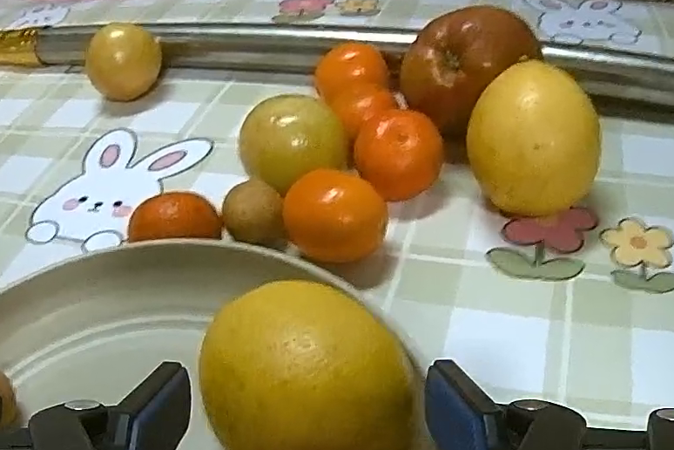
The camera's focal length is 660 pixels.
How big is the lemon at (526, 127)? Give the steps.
Actual span ≈ 5.8 cm
Edges: (500, 74), (567, 207)
Span in pixels = √((567 − 500)² + (207 − 74)²) = 149 px
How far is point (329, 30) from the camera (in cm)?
36.0
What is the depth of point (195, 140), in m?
0.341
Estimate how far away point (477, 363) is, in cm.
21.3
